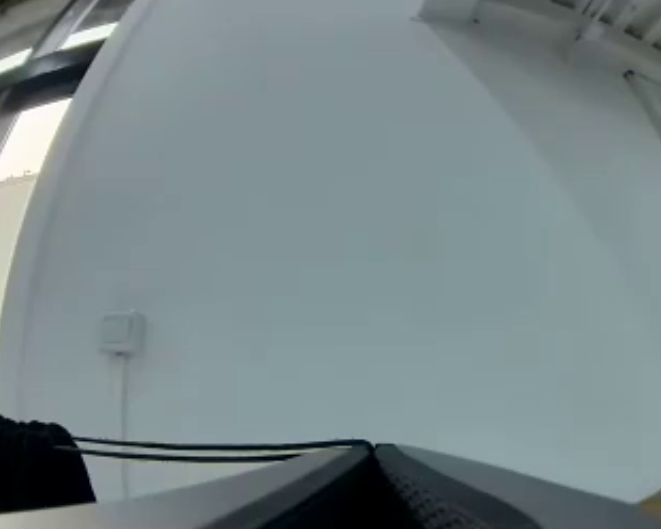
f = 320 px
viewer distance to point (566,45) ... 111.3 centimeters.
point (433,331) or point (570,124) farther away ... Point (570,124).
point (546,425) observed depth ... 57.7 centimeters.
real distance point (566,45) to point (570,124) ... 60.1 centimeters.
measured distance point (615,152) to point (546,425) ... 103.3 centimeters.
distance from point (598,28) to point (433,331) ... 157.9 centimeters.
